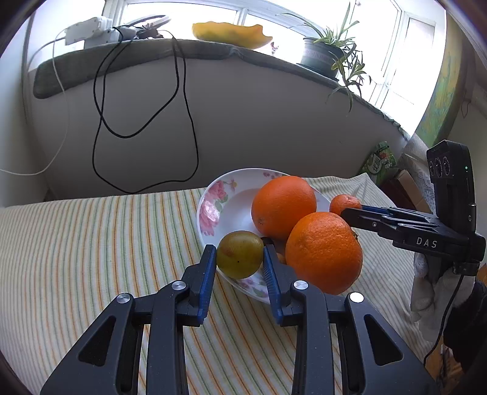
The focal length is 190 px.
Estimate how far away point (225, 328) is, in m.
0.131
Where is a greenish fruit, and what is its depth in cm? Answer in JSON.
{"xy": [239, 254], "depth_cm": 11.1}
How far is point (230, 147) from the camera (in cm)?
44.8
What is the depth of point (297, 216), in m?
0.167
